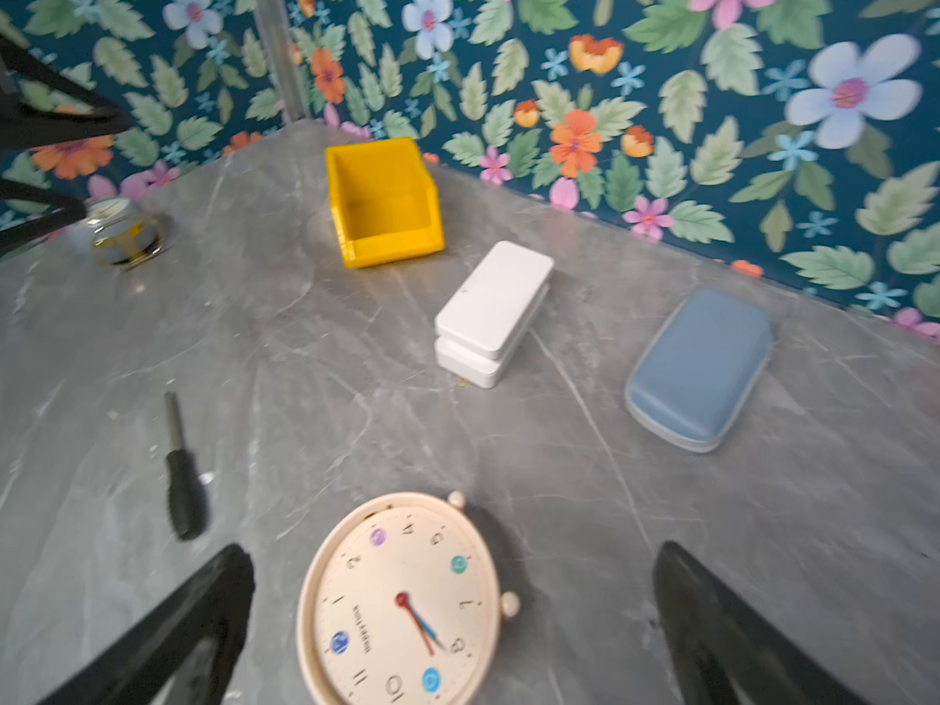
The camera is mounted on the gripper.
Prompt: how much further forward from the gripper tips to the cream clock
Roughly is fine.
Response: Approx. 4 in.

Prompt: Which side of the fingers is the screwdriver on, and how far over? Roughly is fine.
Response: Roughly 8 in left for the screwdriver.

Prompt: How far must the end effector move forward until its tips are level with the screwdriver? Roughly is fine.
Response: Around 7 in forward.

Prompt: What vertical jog, in the end effector's frame, puts the fingertips in line with the cream clock? Roughly is fine.
Response: Shift 7 in down to line up.

Prompt: Does the cream clock appear on the right-hand side relative to the gripper? Return a boolean.
Response: False

